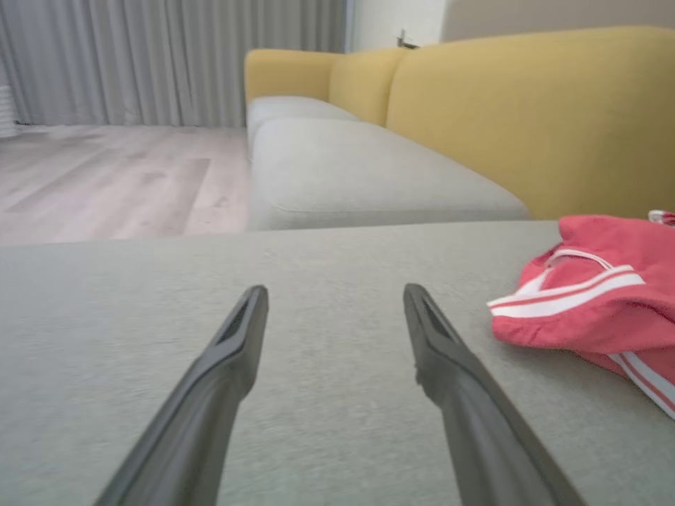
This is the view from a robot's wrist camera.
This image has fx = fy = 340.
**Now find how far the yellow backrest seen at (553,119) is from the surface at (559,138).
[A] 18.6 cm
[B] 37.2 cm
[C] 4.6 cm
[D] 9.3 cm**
C

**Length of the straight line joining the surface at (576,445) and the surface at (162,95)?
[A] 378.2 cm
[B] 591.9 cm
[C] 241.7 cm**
A

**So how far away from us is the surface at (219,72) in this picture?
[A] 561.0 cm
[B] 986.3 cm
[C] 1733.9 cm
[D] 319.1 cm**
D

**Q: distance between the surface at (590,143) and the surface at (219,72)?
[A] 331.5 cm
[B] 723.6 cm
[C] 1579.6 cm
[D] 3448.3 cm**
A

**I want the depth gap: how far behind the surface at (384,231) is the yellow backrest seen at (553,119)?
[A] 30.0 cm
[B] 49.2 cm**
A

